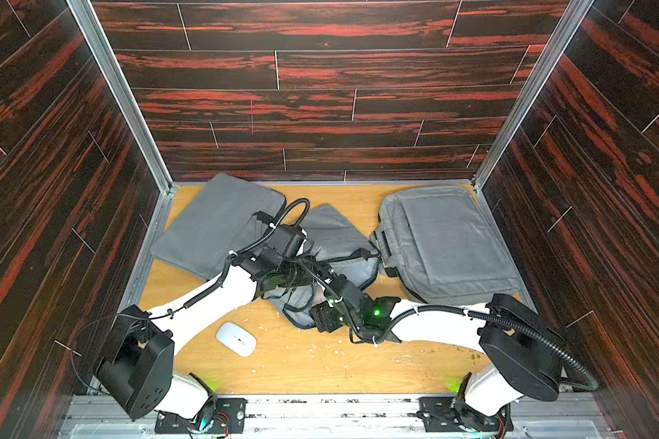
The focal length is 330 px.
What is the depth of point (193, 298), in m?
0.489
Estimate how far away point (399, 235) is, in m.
1.012
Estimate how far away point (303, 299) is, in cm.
82.2
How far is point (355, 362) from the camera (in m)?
0.830
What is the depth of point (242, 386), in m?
0.798
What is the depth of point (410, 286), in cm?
89.1
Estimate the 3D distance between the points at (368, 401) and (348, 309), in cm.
29.1
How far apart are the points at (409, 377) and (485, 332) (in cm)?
41.9
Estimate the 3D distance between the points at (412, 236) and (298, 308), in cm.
41.8
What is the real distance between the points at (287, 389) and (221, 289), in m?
0.400
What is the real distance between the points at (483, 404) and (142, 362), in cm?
59.4
